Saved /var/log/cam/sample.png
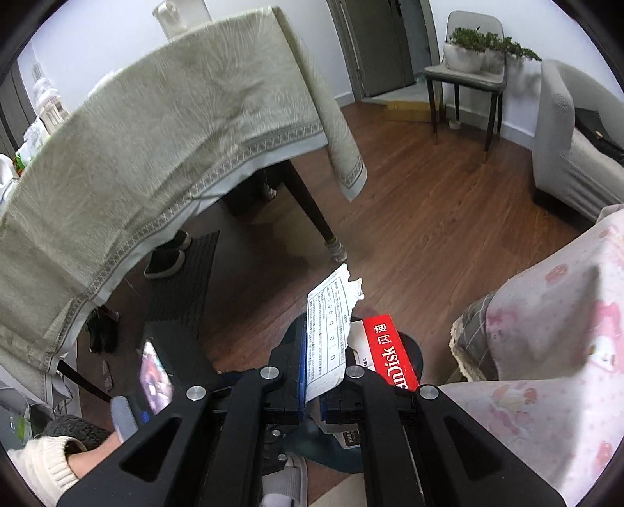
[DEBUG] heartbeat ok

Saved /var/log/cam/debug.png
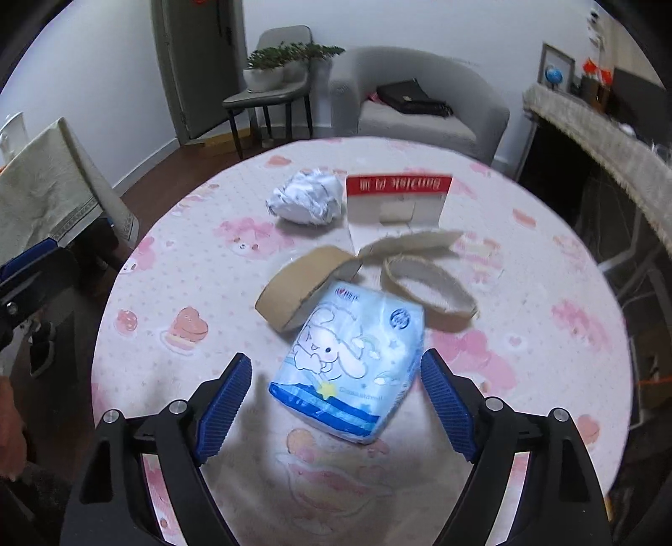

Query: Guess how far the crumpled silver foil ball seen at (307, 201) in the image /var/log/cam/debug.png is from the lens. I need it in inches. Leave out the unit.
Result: 7.0
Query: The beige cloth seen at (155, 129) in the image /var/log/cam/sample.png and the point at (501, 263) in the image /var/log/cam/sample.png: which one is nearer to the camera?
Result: beige cloth seen at (155, 129) in the image /var/log/cam/sample.png
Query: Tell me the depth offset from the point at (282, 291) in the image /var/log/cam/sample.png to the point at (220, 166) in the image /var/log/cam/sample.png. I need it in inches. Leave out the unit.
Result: -16.7
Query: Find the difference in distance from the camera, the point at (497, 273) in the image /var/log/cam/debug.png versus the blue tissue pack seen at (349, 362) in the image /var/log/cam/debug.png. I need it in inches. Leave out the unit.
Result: 2.2
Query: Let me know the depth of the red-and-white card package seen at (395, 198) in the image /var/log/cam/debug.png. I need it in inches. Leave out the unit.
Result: 6.8
